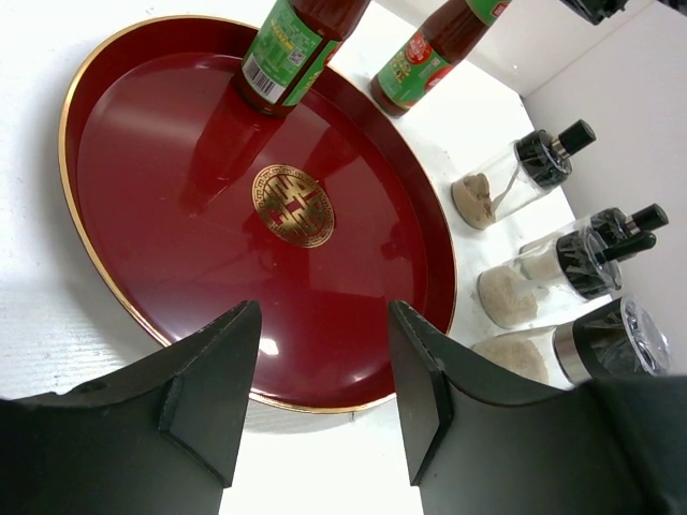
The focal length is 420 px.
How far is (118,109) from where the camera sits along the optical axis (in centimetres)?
25.4

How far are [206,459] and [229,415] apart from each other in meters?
0.019

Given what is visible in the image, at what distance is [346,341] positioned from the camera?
289mm

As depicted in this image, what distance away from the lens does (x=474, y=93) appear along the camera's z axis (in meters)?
0.647

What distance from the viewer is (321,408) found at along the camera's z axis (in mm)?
230

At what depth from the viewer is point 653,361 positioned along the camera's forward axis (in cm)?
26.8

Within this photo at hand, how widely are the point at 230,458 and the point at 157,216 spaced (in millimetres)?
169

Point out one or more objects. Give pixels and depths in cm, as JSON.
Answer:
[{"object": "round gold emblem", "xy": [292, 205], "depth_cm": 31.1}]

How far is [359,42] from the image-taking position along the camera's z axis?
1.593 feet

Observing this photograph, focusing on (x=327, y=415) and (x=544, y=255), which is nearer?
(x=327, y=415)

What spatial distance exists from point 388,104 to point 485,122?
0.821 ft

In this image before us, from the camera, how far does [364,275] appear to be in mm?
326

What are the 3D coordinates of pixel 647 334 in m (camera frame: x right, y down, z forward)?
(0.211, 0.048, 0.279)

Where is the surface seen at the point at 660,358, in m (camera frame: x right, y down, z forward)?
(0.216, 0.064, 0.275)

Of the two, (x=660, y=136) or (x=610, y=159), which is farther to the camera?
(x=610, y=159)

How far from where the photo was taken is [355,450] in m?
0.264

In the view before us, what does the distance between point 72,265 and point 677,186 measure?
0.797 meters

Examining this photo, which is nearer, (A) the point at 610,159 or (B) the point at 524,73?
(A) the point at 610,159
